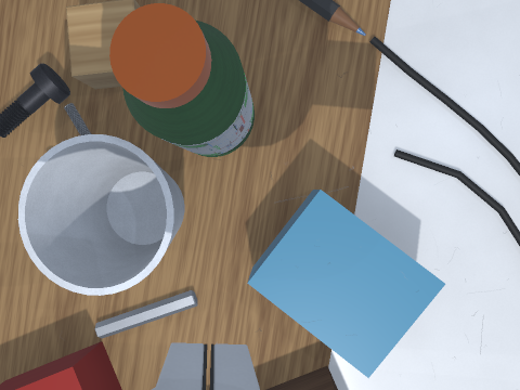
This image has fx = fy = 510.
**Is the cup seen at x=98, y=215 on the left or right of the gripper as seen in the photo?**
Left!

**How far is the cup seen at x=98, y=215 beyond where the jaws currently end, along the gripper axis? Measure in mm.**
152mm.

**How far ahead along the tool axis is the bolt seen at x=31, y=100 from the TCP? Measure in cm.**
Approx. 17.3cm.

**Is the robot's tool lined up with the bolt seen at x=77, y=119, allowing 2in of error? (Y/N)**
N.

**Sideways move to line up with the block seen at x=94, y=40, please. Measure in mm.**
About 60mm left.

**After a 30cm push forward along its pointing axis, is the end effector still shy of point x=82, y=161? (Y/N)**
N.

